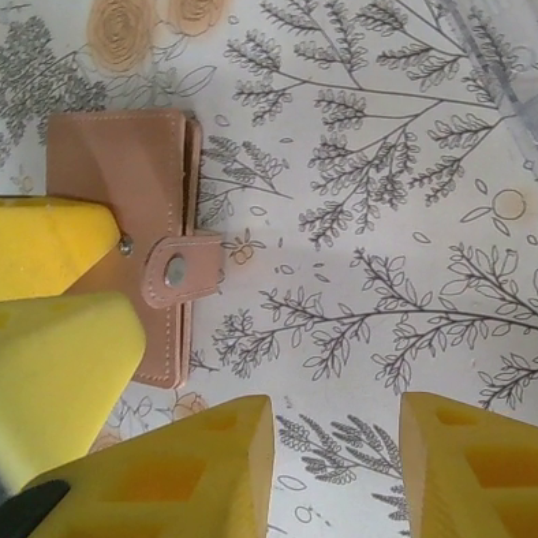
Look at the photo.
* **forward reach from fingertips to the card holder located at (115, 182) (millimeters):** 124
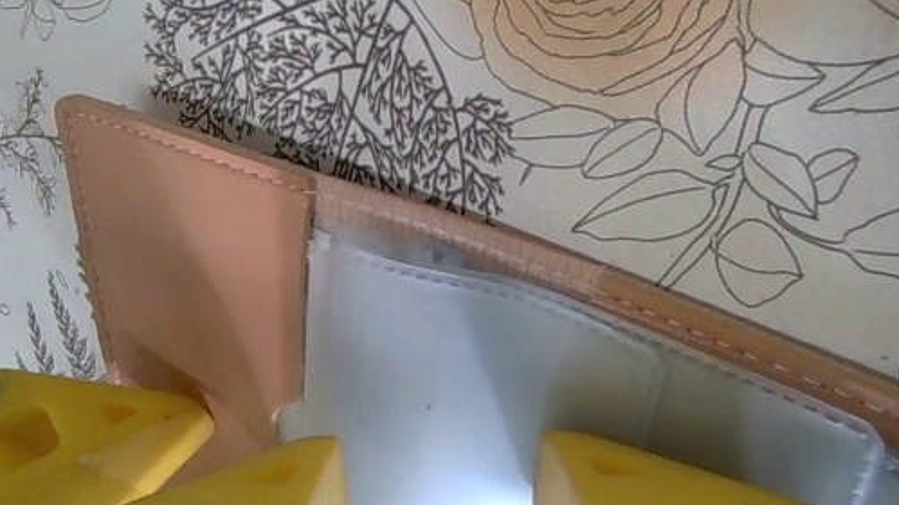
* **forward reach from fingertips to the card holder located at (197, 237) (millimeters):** 39
